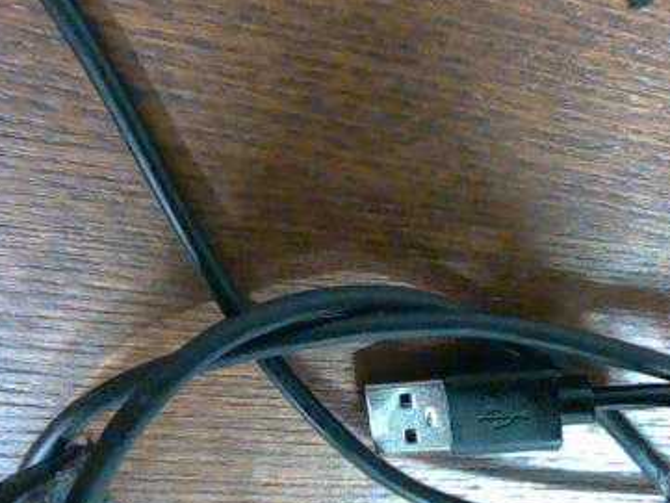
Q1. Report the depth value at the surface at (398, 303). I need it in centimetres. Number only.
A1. 8.9

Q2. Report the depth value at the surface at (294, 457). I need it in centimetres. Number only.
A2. 10.2

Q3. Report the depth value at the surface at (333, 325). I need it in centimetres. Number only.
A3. 8.7

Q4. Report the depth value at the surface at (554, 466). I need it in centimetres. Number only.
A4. 10.4

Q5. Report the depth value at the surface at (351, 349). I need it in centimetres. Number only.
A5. 9.6

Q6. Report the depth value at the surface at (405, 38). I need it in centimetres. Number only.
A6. 8.3

